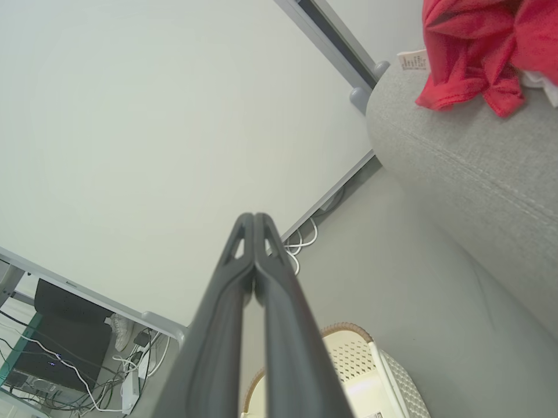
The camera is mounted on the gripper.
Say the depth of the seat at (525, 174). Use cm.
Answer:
about 19.9 centimetres
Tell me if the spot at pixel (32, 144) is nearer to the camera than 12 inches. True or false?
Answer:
false
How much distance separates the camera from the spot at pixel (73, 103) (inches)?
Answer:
about 23.7 inches
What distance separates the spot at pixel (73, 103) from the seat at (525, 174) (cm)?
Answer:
about 78.2 centimetres
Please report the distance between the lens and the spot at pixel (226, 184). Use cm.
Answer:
about 76.9 centimetres
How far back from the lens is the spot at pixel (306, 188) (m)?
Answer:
about 0.819 metres
